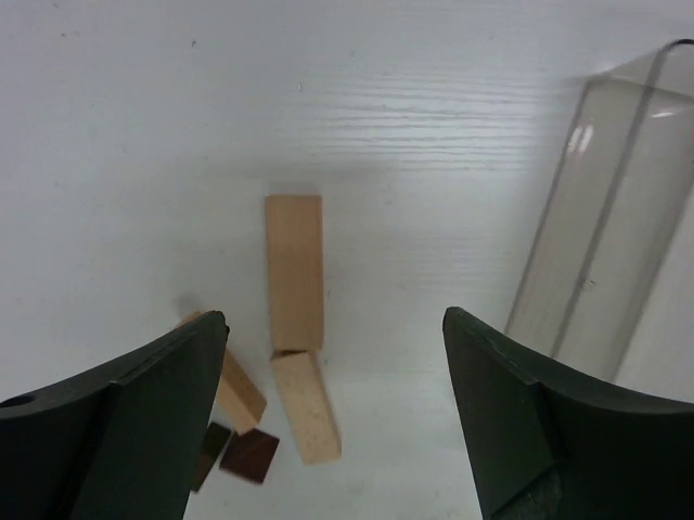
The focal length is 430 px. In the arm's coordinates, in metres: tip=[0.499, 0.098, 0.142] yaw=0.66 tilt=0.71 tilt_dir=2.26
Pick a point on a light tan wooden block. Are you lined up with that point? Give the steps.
Light tan wooden block: at (293, 216)
Spot straight below the gripper: (346, 265)
Offset right in the picture ≈ -0.030 m
Offset up in the picture ≈ 0.030 m
Picture right, in the arm's axes = (cos(yaw), sin(yaw)) = (cos(0.66), sin(0.66)) = (0.790, 0.613)
Picture up, in the arm's axes = (-sin(yaw), cos(yaw)) = (-0.613, 0.790)
Move = offset right × picture right + offset up × picture up = -0.030 × (0.790, 0.613) + 0.030 × (-0.613, 0.790) = (-0.042, 0.005) m
Goal = tip + move = (0.499, 0.098) + (-0.042, 0.005) = (0.457, 0.103) m
Distance to move = √((-0.042)² + 0.005²) = 0.042 m
Lined up (within 0.02 m)? 0.042 ≥ 0.02, so no
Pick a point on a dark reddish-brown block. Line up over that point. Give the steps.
Dark reddish-brown block: at (249, 454)
Spot straight below the gripper: (346, 265)
Offset right in the picture ≈ -0.064 m
Offset up in the picture ≈ -0.122 m
Picture right, in the arm's axes = (cos(yaw), sin(yaw)) = (cos(0.66), sin(0.66)) = (0.790, 0.613)
Picture up, in the arm's axes = (-sin(yaw), cos(yaw)) = (-0.613, 0.790)
Move = offset right × picture right + offset up × picture up = -0.064 × (0.790, 0.613) + (-0.122) × (-0.613, 0.790) = (0.024, -0.136) m
Goal = tip + move = (0.499, 0.098) + (0.024, -0.136) = (0.523, -0.038) m
Distance to move = √(0.024² + (-0.136)²) = 0.138 m
Lined up before the move (within 0.02 m)? 0.138 ≥ 0.02, so no
